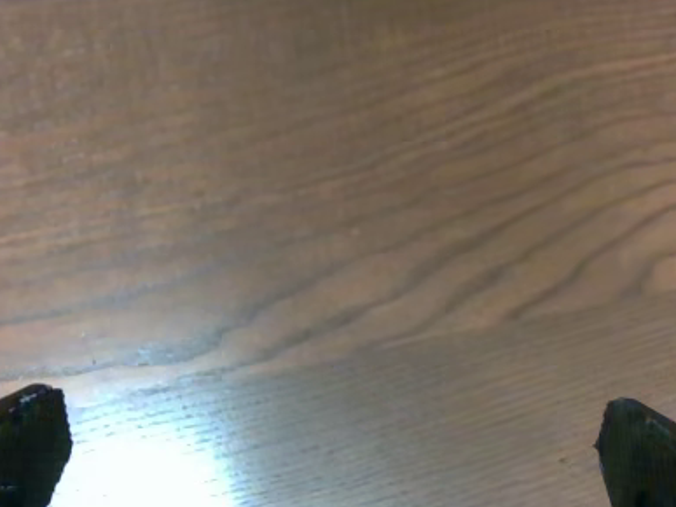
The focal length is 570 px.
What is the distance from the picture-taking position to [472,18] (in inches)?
10.88

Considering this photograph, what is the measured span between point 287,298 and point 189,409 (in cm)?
7.3

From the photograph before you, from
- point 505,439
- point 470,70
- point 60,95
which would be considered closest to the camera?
point 60,95

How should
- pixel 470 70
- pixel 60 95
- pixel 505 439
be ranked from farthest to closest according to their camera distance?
pixel 505 439 → pixel 470 70 → pixel 60 95

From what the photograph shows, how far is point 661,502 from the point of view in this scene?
0.083m

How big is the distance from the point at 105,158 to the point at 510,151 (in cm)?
19.8

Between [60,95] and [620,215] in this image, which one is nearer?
[60,95]

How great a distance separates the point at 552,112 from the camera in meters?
0.287

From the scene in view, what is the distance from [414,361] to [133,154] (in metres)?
0.171

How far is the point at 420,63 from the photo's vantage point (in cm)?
27.6

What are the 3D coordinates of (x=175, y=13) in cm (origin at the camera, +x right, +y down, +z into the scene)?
(-7.6, -11.2, 25.8)

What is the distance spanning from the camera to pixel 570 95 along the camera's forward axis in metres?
0.287

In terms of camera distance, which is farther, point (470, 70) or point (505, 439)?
point (505, 439)

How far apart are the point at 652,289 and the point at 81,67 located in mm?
309

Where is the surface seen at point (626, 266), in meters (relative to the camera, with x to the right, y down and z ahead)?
(0.153, 0.007, 0.302)

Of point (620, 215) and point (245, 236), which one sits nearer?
point (245, 236)

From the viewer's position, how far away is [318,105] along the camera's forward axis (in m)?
0.272

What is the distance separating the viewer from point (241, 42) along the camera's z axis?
26.3 cm

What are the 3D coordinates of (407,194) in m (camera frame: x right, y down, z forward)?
(0.035, -0.029, 0.282)

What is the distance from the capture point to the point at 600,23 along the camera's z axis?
285 millimetres

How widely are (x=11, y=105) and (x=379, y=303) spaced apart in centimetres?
19.7

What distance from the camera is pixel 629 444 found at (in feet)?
0.292

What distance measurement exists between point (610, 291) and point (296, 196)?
0.569 feet
